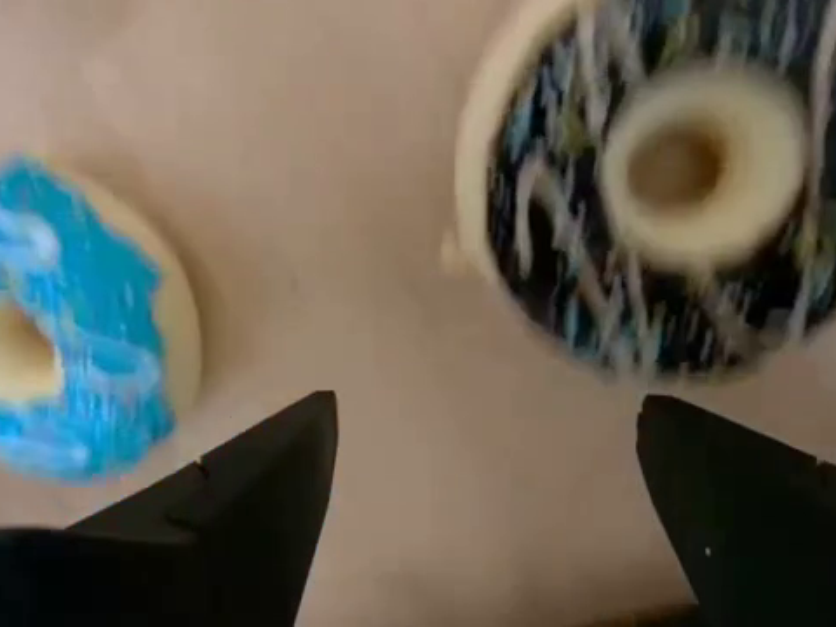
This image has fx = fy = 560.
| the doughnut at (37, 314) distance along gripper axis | 0.028 m. |
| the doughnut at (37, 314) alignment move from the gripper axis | Left 0.104 m and up 0.010 m. |
